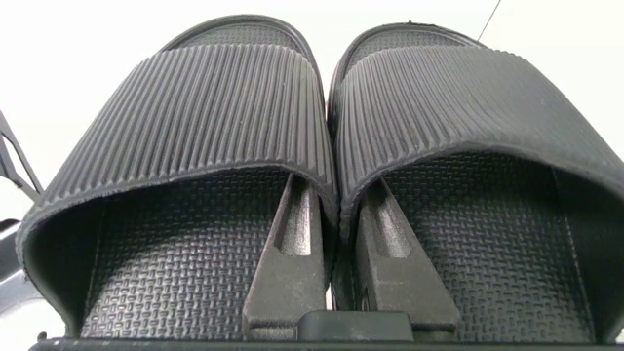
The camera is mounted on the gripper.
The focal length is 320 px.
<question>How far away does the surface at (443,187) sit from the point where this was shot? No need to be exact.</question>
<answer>approx. 11 cm</answer>
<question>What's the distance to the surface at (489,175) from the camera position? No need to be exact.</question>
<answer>approx. 12 cm</answer>
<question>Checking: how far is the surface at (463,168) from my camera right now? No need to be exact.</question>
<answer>approx. 12 cm</answer>
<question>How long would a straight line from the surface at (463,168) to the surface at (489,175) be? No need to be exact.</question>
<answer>approx. 1 cm</answer>
